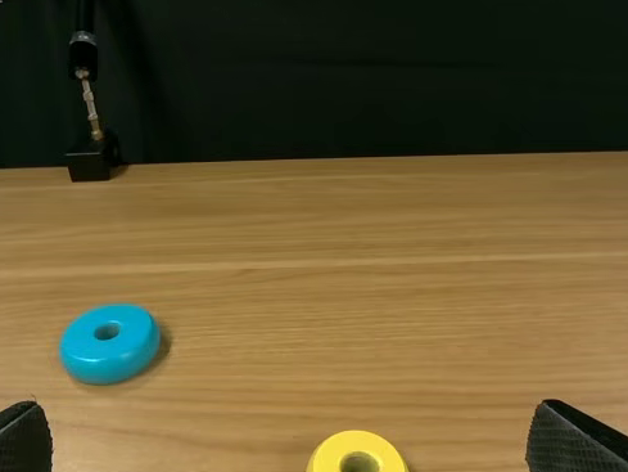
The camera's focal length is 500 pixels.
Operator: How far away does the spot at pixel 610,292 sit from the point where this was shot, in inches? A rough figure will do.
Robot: 15 inches
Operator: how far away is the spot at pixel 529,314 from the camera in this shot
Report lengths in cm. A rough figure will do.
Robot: 36 centimetres
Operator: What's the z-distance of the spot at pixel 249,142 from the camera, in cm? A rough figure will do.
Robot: 72 centimetres
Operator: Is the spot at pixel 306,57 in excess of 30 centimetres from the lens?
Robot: yes
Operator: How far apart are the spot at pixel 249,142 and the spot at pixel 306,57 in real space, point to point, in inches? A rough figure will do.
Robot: 6 inches
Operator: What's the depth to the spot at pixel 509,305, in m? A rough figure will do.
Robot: 0.37 metres
